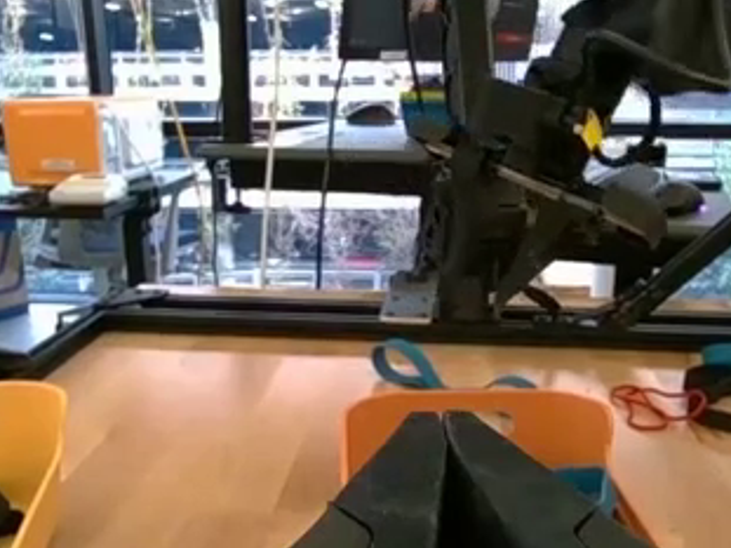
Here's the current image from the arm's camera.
The spot at pixel <144, 370> vs the spot at pixel <320, 43>: is the first one farther from the camera? Write 1 for yes and 0 for no. -> 0
The spot at pixel <652, 535> vs the spot at pixel <370, 518>: is the first one farther from the camera? Write 1 for yes and 0 for no. -> 1
The spot at pixel <151, 318> vs the spot at pixel <255, 182>: is the first one farther from the camera? Write 1 for yes and 0 for no. -> 0
Is the separation between the spot at pixel <602, 375> and the camera under 200 cm? Write 1 for yes and 0 for no. -> 1
The spot at pixel <320, 43> is how far from the spot at pixel <602, 375>? Answer in a sentence. -> The spot at pixel <602, 375> and the spot at pixel <320, 43> sit about 270.6 cm from each other.
